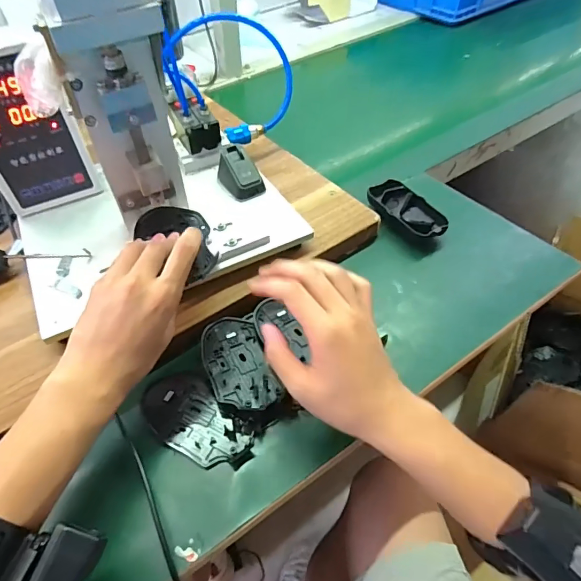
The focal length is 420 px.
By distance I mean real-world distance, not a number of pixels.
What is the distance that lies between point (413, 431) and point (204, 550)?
189mm

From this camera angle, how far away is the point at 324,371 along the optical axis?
1.036 feet

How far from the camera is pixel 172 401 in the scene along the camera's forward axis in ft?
1.294

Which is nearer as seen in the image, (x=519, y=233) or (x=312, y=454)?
(x=312, y=454)

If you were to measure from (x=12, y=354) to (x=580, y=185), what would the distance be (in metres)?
1.161

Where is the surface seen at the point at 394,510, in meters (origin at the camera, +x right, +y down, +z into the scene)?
(0.124, 0.266, 0.505)

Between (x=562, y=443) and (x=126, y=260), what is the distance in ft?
2.386

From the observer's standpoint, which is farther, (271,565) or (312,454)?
(271,565)

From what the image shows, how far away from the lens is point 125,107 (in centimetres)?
33.2

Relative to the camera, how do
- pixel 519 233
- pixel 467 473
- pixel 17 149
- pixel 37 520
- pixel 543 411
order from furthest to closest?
pixel 543 411 → pixel 519 233 → pixel 17 149 → pixel 467 473 → pixel 37 520

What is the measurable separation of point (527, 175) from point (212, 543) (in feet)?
3.708

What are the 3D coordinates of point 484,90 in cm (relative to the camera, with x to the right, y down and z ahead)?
(43.5, -45.0, 100.1)

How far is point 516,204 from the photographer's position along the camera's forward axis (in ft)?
3.737

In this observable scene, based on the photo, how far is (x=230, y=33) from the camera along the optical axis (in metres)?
0.824

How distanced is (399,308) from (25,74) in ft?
1.339

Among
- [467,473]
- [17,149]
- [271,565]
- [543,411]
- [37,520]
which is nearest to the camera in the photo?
[37,520]

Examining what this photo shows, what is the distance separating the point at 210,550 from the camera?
0.324 meters

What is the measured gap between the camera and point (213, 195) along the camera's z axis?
1.719 feet

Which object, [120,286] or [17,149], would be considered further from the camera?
[17,149]

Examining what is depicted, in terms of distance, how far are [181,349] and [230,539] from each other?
7.37 inches

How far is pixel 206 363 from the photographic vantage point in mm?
408

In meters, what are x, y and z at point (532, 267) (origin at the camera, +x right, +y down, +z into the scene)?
(0.294, -0.027, 0.535)

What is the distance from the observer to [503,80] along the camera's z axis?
1.027 m
